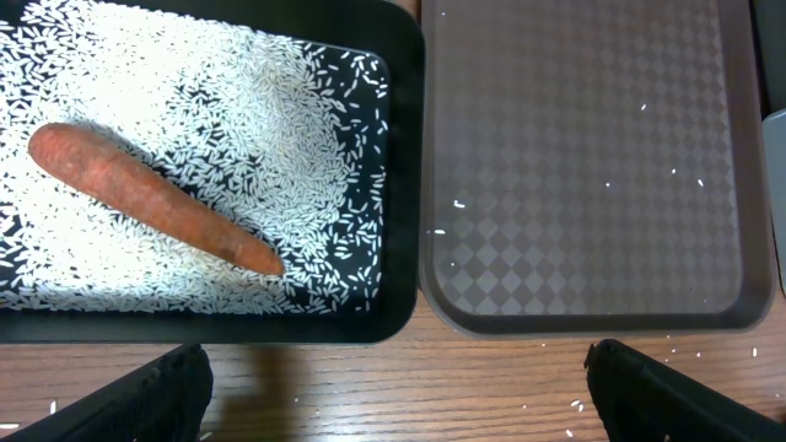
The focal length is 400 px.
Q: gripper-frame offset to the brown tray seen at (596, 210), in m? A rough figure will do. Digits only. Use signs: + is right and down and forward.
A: (0.15, 0.05, 0.19)
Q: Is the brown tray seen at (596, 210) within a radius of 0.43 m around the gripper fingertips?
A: yes
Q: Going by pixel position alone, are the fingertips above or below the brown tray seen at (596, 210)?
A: below
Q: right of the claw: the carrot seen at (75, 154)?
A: no
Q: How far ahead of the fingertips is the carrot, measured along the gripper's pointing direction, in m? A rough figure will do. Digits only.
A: 0.10
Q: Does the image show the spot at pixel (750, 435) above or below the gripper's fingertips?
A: below
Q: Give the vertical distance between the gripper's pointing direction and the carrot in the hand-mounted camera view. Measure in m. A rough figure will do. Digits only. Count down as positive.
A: -0.02
